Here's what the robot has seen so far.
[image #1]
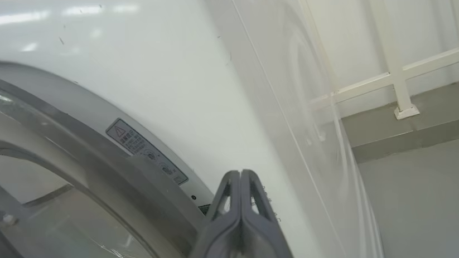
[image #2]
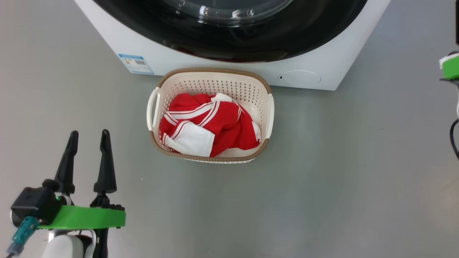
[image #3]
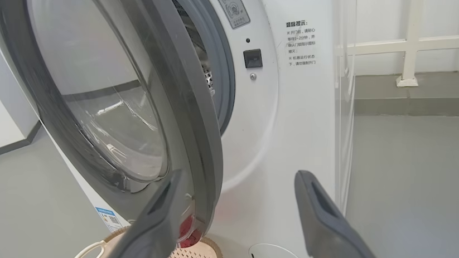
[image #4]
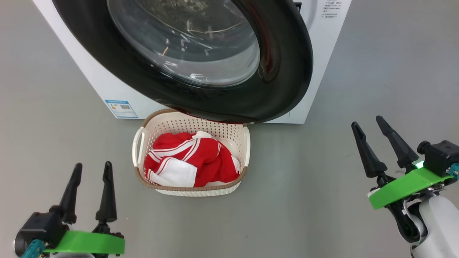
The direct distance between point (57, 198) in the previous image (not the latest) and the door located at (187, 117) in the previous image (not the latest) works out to 100 cm.
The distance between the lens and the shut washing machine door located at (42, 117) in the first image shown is 16 cm.
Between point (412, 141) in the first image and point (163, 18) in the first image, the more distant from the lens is point (412, 141) in the first image.
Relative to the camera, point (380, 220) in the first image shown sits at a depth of 69 cm.
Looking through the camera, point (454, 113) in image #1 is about 79 cm away.
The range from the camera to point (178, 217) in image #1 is 17 cm.
